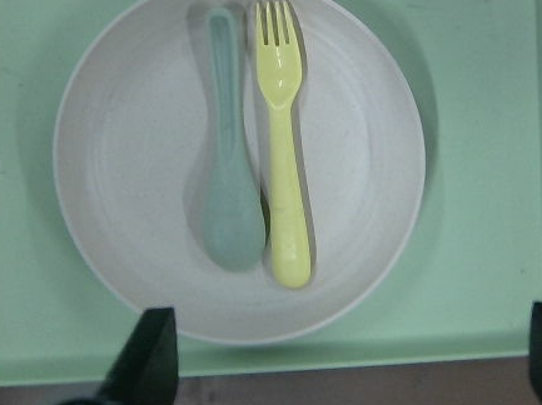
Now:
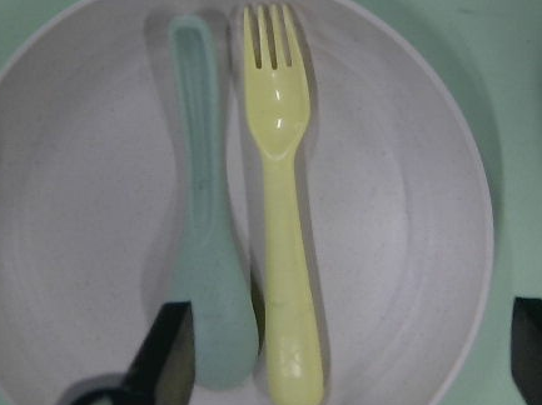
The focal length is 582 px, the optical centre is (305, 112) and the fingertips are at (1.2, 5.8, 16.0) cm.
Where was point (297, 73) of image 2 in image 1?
[292, 48]
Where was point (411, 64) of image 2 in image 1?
[371, 43]
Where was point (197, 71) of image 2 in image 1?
[224, 46]
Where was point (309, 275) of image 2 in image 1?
[301, 190]
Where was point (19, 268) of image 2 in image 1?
[99, 183]
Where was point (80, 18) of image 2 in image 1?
[144, 10]
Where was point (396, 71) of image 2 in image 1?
[361, 48]
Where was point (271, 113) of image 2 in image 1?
[274, 76]
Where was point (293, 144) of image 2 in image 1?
[290, 98]
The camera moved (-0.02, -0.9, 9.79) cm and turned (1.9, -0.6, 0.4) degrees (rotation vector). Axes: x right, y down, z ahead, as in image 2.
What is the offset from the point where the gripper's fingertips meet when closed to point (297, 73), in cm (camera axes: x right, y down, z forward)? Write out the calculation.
Match in image 1: (292, 48)
Lens distortion: small
With the camera's turn undone = (292, 48) rotated by (-1.9, 0.6, -0.4) degrees = (298, 68)
Parallax in y = 68 − 73 = -5 px, too small to triangulate
Depth ≈ 21.6 cm
Right of the camera = (x − centre x) × depth ÷ focal length = (297 − 305) × 21.6 ÷ 582 = -0.3 cm
Down from the camera = (y − centre y) × depth ÷ focal length = (73 − 112) × 21.6 ÷ 582 = -1.4 cm
From the fingertips = (right, down, depth) − fingertips = (-0.3, -1.4, 21.6) − (1.2, 5.8, 16.0) = (-1.5, -7.2, 5.6) cm
Is that point where the fingertips would close? no
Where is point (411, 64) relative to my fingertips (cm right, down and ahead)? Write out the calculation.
Match in image 1: (371, 43)
Lens distortion: small
With the camera's turn undone = (371, 43) rotated by (-1.9, 0.6, -0.4) degrees = (377, 62)
Parallax in x = 377 − 411 = -34 px
Pixels from centre = 377 − 305 = 72 px
Depth = (focal length × move right − pixels from centre × move ahead) ÷ parallax = (582 × (-0.02) − 72 × 9.79) ÷ (-34) = (-11.64 − 704.88) ÷ (-34) = -716.52 ÷ (-34) = 21.1 cm
Right of the camera = (x − centre x) × depth ÷ focal length = (411 − 305) × 21.1 ÷ 582 = 3.8 cm
Down from the camera = (y − centre y) × depth ÷ focal length = (64 − 112) × 21.1 ÷ 582 = -1.7 cm
From the fingertips = (right, down, depth) − fingertips = (3.8, -1.7, 21.1) − (1.2, 5.8, 16.0) = (2.6, -7.5, 5.1) cm
Is that point where the fingertips would close? no
